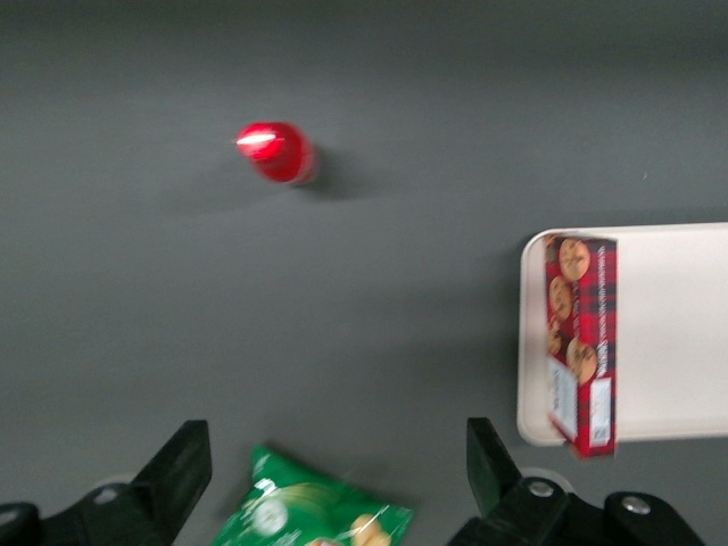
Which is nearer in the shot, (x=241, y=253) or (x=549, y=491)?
(x=549, y=491)

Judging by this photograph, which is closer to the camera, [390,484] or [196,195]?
[196,195]

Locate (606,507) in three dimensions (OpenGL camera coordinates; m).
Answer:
(0.052, -0.050, -0.095)

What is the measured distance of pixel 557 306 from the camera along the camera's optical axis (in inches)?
18.48

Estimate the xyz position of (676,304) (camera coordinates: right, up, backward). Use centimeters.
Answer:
(36.5, -3.0, -51.8)

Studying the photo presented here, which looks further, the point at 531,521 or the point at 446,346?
the point at 446,346

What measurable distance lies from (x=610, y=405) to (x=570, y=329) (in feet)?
0.26

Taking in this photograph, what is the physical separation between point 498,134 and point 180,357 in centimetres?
44.0

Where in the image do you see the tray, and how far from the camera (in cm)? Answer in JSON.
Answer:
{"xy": [670, 330], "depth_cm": 52.3}

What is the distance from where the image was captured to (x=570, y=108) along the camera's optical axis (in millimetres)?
477

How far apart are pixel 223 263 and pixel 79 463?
30.9 centimetres

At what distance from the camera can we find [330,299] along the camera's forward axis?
506 mm

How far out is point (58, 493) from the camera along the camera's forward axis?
0.54m

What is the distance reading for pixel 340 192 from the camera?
1.593ft

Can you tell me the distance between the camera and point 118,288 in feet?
1.63

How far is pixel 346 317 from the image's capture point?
51.1cm

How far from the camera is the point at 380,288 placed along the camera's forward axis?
506 millimetres

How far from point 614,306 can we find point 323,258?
29.6 cm
